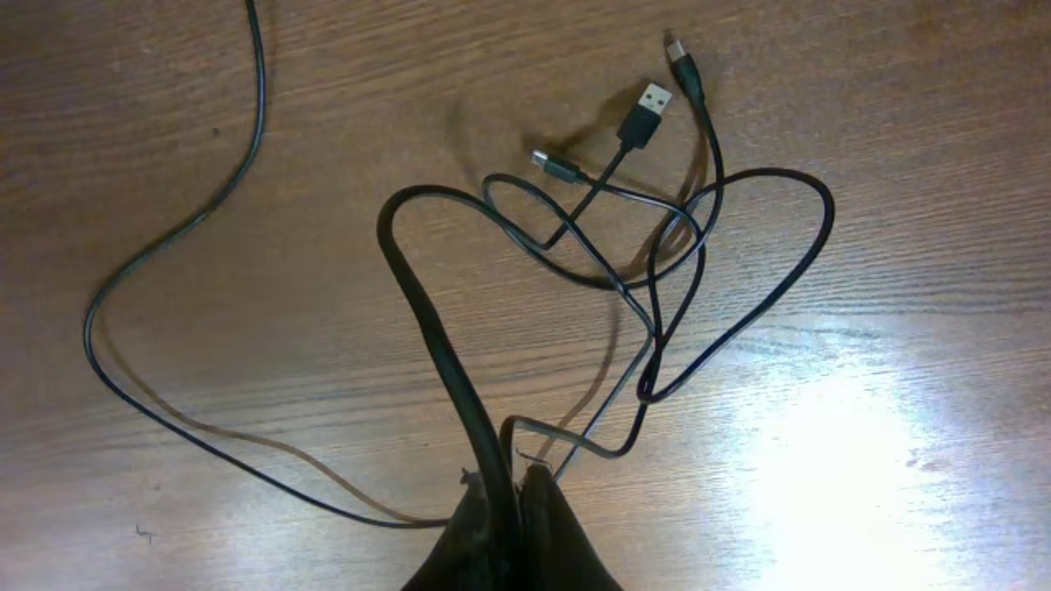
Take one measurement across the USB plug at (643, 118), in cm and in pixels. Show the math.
Actual size ≈ 3.0 cm
Endpoints: (626, 147), (661, 89)
Apparent size = √((661 − 626)² + (147 − 89)²) = 68 px
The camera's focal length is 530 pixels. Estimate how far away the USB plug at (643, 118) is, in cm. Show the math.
Depth = focal length × actual size ÷ apparent size = 530 × 3.0 ÷ 68 = 23.4 cm
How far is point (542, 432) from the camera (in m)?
0.317
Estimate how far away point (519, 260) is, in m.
0.282
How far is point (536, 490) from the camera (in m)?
0.080
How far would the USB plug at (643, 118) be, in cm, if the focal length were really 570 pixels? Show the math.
Depth = focal length × actual size ÷ apparent size = 570 × 3.0 ÷ 68 = 25.1 cm
